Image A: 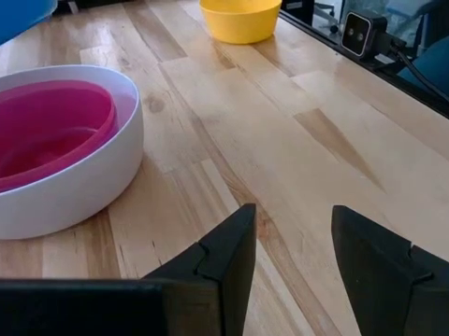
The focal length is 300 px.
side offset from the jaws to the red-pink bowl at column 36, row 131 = 21.5 cm to the left
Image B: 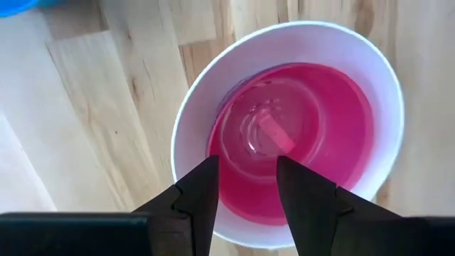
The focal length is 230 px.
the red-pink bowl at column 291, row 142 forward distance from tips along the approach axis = 8.7 cm
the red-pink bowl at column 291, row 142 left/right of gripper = right
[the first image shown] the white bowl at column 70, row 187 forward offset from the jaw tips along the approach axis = 7.7 cm
